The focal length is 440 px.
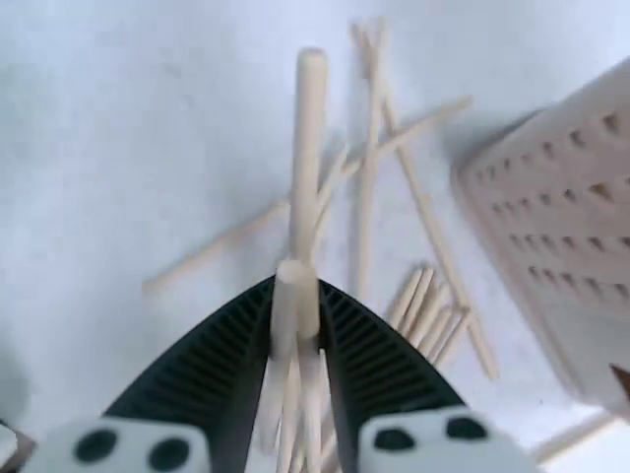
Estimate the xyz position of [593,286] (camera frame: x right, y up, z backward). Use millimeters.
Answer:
(93, -17, -154)

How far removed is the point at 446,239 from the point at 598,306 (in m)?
0.081

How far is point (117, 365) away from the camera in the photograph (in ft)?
0.765

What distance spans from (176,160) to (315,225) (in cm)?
8.0

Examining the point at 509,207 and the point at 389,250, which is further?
the point at 389,250

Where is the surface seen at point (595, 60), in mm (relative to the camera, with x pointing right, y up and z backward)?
(138, 89, -225)

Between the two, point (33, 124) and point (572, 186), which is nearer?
point (572, 186)

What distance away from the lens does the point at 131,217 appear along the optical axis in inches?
9.17

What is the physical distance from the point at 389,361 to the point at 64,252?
20.3cm

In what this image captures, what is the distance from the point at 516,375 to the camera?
0.227 metres

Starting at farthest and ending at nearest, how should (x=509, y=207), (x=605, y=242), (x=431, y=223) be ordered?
(x=431, y=223) → (x=509, y=207) → (x=605, y=242)

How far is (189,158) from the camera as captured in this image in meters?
0.232

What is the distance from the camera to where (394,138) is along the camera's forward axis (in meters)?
0.229

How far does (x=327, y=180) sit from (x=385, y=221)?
0.037 m

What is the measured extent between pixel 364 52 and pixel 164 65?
0.341 ft

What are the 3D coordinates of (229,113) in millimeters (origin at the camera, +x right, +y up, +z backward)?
(-49, 64, -231)

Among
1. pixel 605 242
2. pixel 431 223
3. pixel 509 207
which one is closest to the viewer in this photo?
pixel 605 242

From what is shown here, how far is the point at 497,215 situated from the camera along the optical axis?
0.200m

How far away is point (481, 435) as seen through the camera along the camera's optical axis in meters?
0.075

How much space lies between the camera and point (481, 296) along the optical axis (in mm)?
227

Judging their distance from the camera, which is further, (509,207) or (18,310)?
(18,310)

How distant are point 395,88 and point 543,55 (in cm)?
7.7

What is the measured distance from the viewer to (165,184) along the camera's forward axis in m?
0.232
